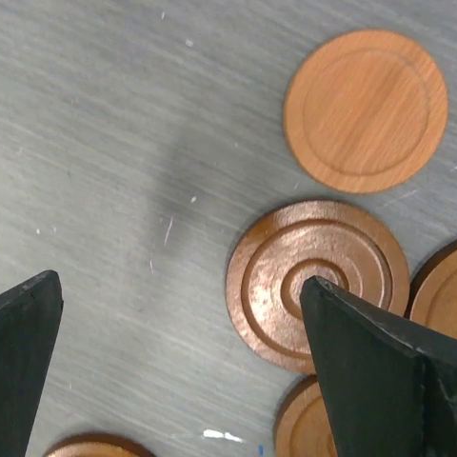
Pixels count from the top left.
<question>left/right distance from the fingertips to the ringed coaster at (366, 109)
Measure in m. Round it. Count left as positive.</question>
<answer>-0.10</answer>
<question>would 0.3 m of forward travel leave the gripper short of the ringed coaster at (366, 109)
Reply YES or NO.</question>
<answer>NO</answer>
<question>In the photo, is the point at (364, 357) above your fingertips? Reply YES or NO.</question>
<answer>NO</answer>
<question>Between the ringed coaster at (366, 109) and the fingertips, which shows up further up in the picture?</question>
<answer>the ringed coaster at (366, 109)</answer>
